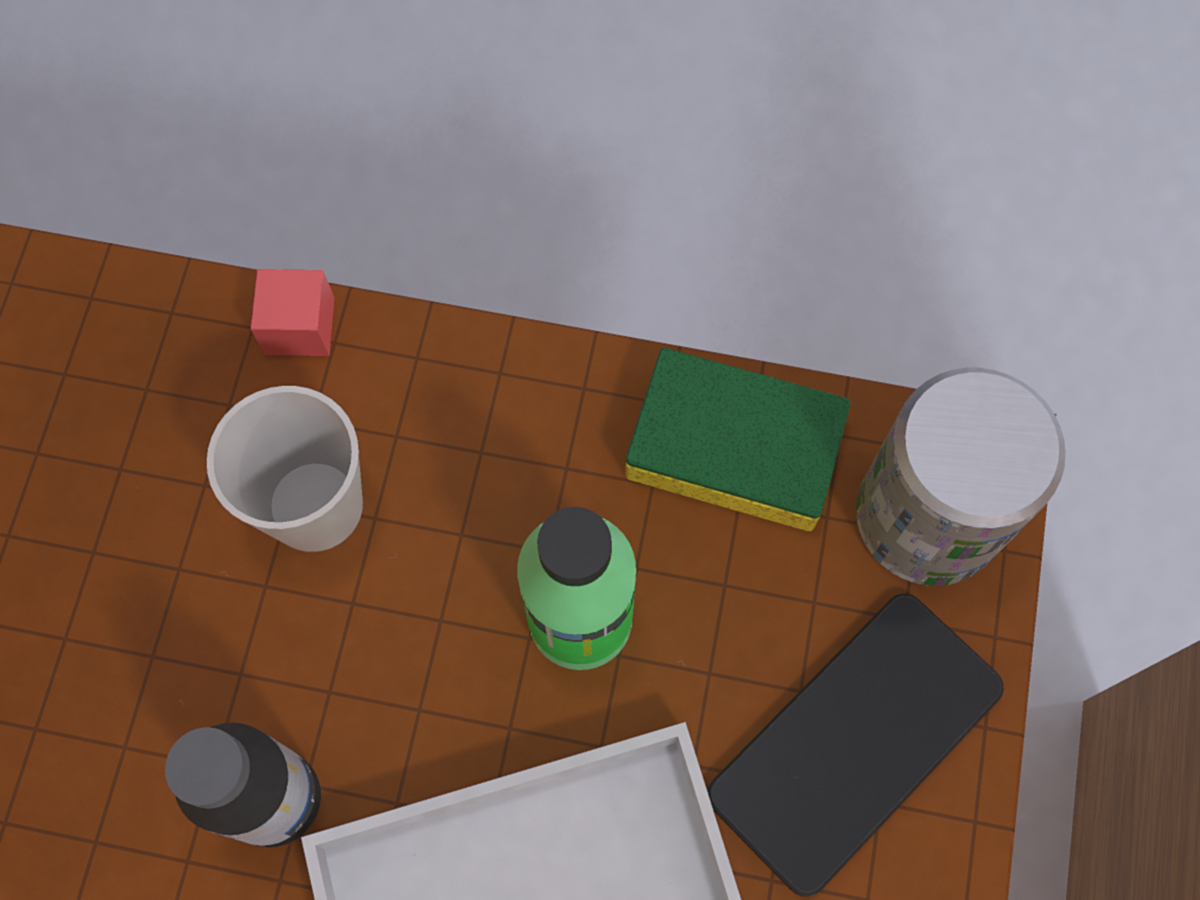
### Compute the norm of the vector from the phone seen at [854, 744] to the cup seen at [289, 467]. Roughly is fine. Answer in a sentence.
In the real scene, the phone seen at [854, 744] and the cup seen at [289, 467] are separated by 0.31 meters, point to point.

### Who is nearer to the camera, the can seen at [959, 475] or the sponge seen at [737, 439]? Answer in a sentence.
Comparing how far the can seen at [959, 475] and the sponge seen at [737, 439] are from the camera, the nearer is the can.

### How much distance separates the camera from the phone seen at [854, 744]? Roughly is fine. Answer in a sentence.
The distance between the lens and the phone seen at [854, 744] is 0.67 meters.

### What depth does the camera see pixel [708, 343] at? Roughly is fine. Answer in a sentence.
Pixel [708, 343] appears at a camera distance of 1.50 meters.

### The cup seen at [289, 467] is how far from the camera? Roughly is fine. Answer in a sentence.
The distance from the camera to the cup seen at [289, 467] comes out to 0.72 meters.

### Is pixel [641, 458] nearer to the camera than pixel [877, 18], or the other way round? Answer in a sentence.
Between pixel [641, 458] and pixel [877, 18], the nearer to the camera turns out to be pixel [641, 458].

